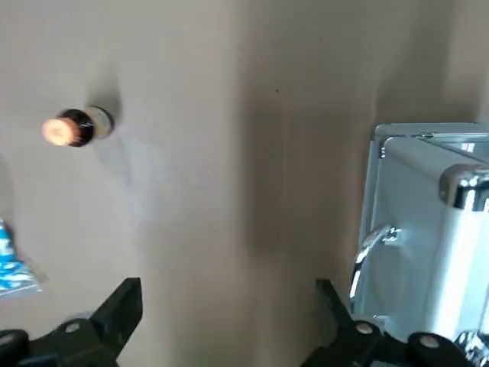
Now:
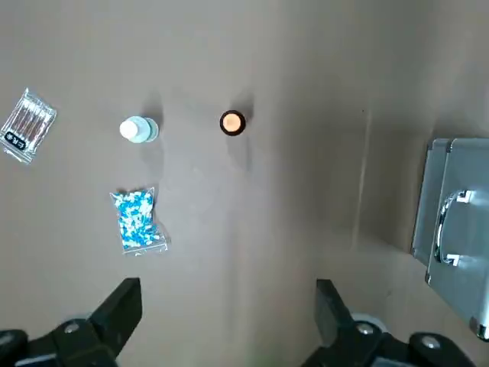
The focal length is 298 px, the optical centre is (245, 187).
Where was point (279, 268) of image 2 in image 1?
[192, 298]
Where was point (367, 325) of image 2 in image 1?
on the gripper
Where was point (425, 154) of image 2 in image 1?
[367, 144]
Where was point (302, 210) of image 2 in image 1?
[212, 229]
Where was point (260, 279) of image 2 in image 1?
[171, 312]
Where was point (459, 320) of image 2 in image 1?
hidden
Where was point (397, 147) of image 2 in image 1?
[329, 140]
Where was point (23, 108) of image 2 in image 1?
out of view
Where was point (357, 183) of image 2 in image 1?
[279, 190]
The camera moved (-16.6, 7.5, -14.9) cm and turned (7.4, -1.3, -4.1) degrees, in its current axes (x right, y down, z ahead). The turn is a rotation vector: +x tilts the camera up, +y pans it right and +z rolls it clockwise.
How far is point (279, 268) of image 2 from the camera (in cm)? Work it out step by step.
In image 1: (192, 298)
Lens distortion: small
With the camera's turn undone = (192, 298) rotated by (-7.4, 1.3, 4.1) degrees = (186, 340)
Parallax in x = 186 - 279 = -93 px
Pixels from centre = 186 - 245 = -59 px
Depth = (focal length × move right - pixels from centre × move ahead) / parallax = (298 × (-16.6) - (-59) × (-14.9)) / (-93) = (-4946.8 - 879.1) / (-93) = -5825.9 / (-93) = 62.6 cm
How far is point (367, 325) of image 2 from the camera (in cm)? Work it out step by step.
In image 1: it moves with the camera, so can't triangulate
Estimated depth ≈ 9.7 cm
